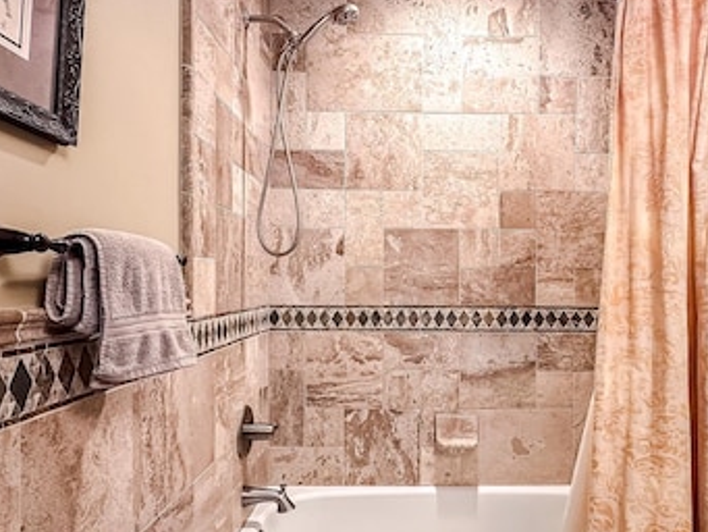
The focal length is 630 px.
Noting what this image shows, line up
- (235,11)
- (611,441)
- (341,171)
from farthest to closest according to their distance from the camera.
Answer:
(341,171) > (235,11) > (611,441)

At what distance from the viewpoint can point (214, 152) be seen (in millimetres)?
1862

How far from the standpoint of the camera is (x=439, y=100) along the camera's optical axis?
8.10 feet

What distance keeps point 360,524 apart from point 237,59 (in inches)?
68.8

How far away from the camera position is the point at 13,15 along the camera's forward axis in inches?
36.9

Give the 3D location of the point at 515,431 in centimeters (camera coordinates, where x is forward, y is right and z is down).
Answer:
(243, 65, 66)

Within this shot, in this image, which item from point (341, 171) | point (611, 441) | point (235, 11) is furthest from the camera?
point (341, 171)

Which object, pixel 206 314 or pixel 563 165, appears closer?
pixel 206 314

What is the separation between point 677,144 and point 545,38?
3.50ft

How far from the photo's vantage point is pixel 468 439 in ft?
7.98

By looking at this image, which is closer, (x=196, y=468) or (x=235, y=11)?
(x=196, y=468)

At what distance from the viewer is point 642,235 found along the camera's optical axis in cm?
157

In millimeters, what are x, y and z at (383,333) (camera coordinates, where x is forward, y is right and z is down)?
(2486, 125, 269)

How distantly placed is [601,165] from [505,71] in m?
0.53

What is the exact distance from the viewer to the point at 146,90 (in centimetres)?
144

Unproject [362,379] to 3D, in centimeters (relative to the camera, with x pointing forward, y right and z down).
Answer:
(249, 4, 45)

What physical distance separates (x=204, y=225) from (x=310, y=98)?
96cm

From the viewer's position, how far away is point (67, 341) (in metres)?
1.05

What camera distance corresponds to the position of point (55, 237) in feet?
3.51

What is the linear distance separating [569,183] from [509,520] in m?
1.34

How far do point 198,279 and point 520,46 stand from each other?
1.58 metres

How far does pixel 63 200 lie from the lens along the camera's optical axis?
109cm

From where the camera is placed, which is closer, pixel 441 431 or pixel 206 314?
pixel 206 314
